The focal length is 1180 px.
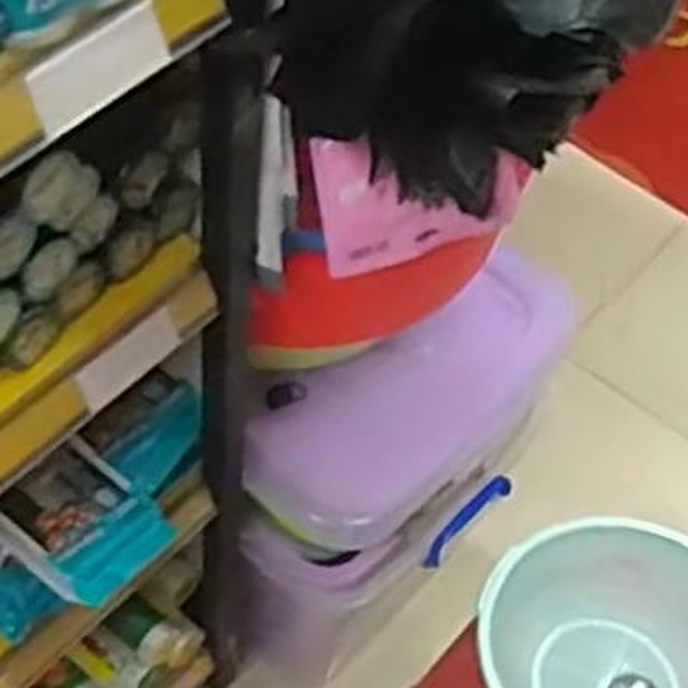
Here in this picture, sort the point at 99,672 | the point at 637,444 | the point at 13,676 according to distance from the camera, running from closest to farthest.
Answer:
1. the point at 13,676
2. the point at 99,672
3. the point at 637,444

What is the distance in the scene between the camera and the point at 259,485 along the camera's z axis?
1.238 m

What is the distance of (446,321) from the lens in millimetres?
1333

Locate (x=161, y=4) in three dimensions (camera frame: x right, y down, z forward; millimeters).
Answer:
(-106, -195, 694)

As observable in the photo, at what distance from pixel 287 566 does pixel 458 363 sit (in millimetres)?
321

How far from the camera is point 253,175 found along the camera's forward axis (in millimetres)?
864

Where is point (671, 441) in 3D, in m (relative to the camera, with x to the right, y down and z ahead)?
(0.522, 0.158, 1.934)

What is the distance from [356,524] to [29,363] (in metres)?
0.521

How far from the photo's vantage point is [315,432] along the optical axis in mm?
1257

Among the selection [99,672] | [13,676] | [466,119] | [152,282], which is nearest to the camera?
[466,119]

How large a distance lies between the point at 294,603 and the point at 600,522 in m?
0.382

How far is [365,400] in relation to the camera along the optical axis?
1.276 m

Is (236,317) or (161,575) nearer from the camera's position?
(236,317)

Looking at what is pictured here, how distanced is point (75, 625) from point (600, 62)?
655 millimetres

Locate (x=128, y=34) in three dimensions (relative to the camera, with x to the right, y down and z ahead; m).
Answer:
(-0.122, -0.173, 0.673)

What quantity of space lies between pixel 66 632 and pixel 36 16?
0.624 metres

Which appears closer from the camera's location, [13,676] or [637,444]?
[13,676]

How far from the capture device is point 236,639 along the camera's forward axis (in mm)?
1525

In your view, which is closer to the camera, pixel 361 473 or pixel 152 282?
pixel 152 282

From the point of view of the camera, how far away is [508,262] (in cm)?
136.8

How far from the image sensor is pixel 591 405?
77.19 inches

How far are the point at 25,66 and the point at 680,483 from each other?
151.1cm

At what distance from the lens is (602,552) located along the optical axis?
136.9 centimetres
